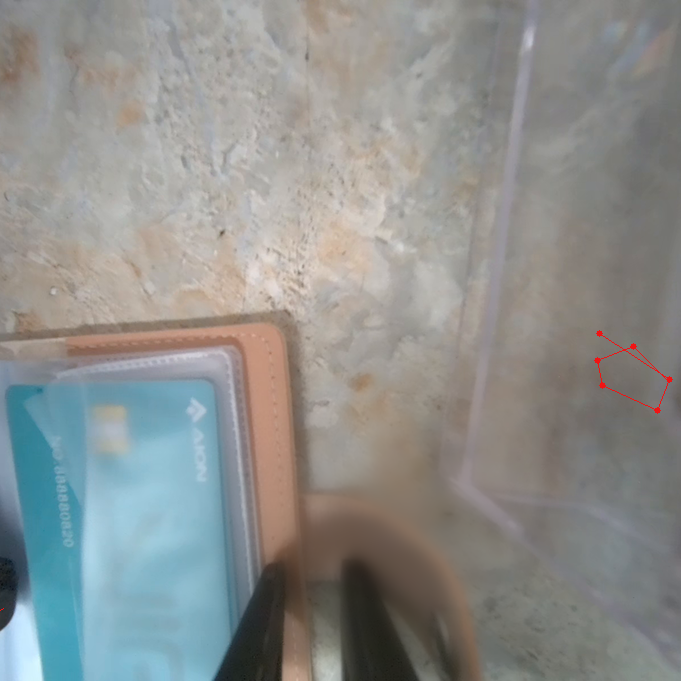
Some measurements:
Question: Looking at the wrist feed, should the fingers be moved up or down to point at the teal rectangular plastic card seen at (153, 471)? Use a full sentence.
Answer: It has to go up to point at the teal rectangular plastic card seen at (153, 471).

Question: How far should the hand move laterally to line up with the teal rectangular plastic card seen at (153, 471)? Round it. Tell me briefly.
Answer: Just about 0.04 meters left.

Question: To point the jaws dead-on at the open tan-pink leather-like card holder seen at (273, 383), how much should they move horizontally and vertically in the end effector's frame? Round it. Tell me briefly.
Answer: I'd say 0.01 meters left and 0.04 meters up.

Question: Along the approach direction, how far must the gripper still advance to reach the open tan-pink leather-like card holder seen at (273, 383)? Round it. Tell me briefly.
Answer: Around 0.02 meters forward.

